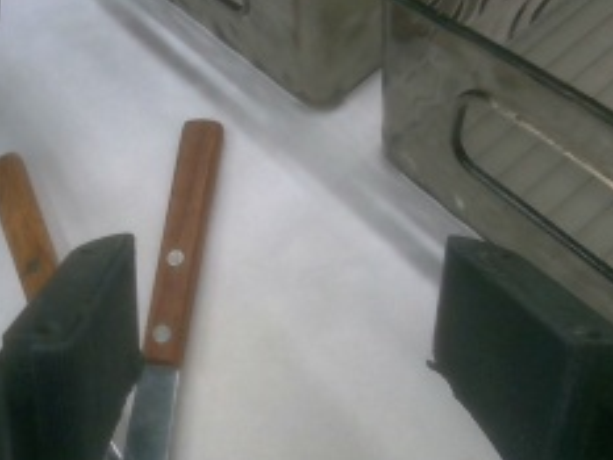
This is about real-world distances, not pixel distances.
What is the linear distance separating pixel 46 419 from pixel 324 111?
0.182 metres

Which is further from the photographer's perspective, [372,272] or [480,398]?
[372,272]

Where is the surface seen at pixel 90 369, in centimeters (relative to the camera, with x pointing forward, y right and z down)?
(7.0, -2.8, 1.8)

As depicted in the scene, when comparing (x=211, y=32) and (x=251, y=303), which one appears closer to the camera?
(x=251, y=303)

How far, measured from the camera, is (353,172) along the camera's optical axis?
214 millimetres

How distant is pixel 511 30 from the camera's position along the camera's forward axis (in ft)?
0.753

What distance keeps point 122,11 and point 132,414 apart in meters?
0.194

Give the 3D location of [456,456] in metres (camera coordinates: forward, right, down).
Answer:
(0.166, 0.042, 0.064)

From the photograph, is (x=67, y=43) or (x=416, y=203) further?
(x=67, y=43)

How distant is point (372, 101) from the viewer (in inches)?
9.01

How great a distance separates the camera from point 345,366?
181 mm

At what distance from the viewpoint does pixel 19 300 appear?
20.0 cm

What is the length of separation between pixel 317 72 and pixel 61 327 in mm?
163

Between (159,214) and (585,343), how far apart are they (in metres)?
0.169

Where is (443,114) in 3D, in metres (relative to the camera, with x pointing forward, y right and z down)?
(0.166, 0.038, -0.032)

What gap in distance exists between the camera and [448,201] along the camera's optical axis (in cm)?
19.7

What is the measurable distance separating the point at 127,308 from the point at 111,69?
196 mm

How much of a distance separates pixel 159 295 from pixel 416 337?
8.4 centimetres

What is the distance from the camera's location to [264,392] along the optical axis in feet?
0.585

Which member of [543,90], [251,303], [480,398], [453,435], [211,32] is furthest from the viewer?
[211,32]

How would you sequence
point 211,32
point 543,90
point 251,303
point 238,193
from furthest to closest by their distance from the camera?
point 211,32
point 238,193
point 251,303
point 543,90

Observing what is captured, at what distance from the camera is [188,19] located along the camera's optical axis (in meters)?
0.261

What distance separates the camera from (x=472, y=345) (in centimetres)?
9.2
